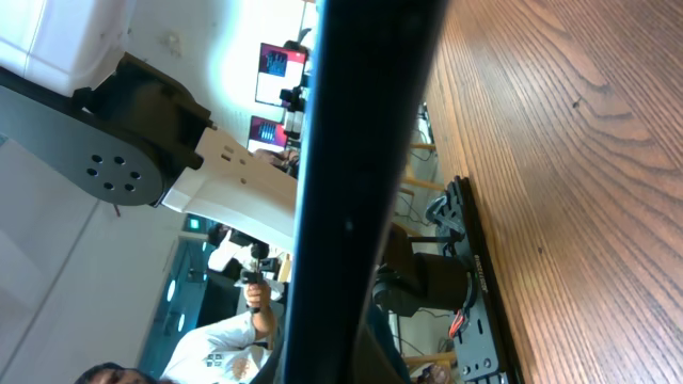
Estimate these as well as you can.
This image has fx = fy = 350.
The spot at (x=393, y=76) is 0.26 m above the table.
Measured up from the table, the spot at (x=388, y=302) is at 0.13 m.
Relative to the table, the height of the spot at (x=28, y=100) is 0.41 m.
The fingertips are 0.24 m off the table.
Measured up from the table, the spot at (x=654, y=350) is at 0.00 m.
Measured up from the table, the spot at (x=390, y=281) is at 0.14 m.
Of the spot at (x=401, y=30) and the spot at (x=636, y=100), the spot at (x=636, y=100) is lower.
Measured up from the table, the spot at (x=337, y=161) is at 0.26 m.
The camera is 0.27 m above the table.
